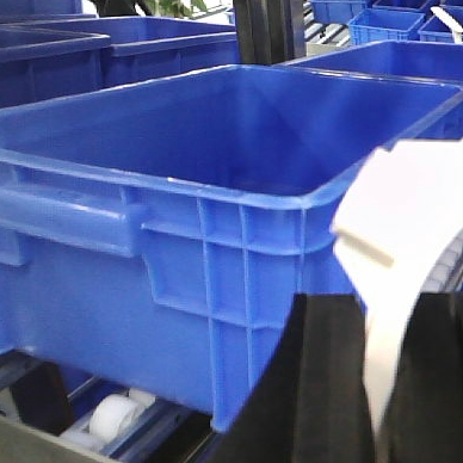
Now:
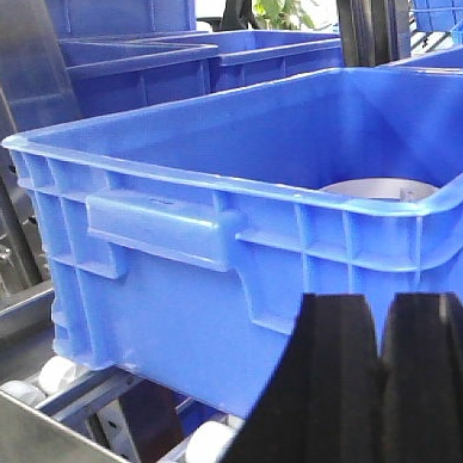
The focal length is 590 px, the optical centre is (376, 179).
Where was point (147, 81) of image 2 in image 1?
[36, 70]
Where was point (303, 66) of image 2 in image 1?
[198, 58]
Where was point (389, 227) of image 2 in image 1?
[278, 218]
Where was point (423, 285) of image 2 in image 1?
[307, 266]
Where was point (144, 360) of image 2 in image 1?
[48, 343]
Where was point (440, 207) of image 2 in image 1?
[321, 201]
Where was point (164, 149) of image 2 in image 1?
[60, 142]
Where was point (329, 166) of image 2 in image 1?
[225, 159]
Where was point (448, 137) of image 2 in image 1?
[338, 134]
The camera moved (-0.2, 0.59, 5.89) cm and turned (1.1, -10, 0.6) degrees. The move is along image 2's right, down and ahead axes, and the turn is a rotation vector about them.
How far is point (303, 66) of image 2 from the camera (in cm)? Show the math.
Same point in image 1: (198, 58)
Lens distortion: small
With the camera's turn undone = (198, 58) rotated by (-1.1, 10, -0.6) degrees = (305, 75)
Parallax in y = 75 - 66 = 9 px, too small to triangulate
Estimated depth: about 99.8 cm
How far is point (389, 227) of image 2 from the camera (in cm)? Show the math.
Same point in image 1: (278, 218)
Lens distortion: small
With the camera's turn undone = (278, 218) rotated by (-1.1, 10, -0.6) degrees = (382, 229)
Parallax in x = 382 - 389 = -7 px, too small to triangulate
Estimated depth: about 26.1 cm
